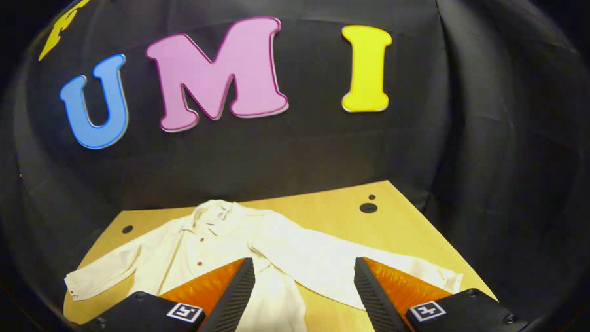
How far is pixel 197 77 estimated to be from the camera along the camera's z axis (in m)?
0.449

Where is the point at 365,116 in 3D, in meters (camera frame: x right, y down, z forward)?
(0.214, -0.173, 0.594)

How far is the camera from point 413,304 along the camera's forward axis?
6.7 centimetres

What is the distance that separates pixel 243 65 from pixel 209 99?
13.0 cm

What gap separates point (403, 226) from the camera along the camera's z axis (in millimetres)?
499

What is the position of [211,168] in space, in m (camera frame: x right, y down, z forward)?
(-0.256, 0.008, 0.608)

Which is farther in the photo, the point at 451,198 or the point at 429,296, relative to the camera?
the point at 451,198

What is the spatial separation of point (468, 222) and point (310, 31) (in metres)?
0.918

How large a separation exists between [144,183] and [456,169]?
1.154 metres

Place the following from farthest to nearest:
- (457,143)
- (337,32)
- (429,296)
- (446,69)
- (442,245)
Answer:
1. (457,143)
2. (446,69)
3. (337,32)
4. (442,245)
5. (429,296)

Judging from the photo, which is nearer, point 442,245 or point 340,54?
point 442,245

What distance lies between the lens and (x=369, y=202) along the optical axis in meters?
0.634

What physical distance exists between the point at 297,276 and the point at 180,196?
19.93 inches

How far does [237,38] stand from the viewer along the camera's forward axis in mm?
417

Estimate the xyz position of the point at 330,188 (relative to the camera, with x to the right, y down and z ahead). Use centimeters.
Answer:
(12.5, 8.8, 72.3)

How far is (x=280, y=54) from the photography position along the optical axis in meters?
0.462

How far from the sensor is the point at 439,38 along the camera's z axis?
1.565 feet

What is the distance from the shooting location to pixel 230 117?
529mm

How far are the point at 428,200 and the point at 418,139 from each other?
1.162 feet

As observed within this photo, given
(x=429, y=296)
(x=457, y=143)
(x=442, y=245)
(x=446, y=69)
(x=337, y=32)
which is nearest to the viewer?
(x=429, y=296)

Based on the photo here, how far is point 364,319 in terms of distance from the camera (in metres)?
0.260

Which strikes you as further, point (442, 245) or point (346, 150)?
point (346, 150)

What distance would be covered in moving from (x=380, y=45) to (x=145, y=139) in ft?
2.487
